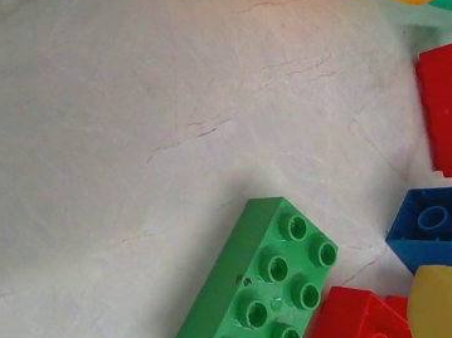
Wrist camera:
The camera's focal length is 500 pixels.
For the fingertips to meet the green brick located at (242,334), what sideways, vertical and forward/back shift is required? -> right by 21 millimetres, then down by 58 millimetres, then forward by 38 millimetres
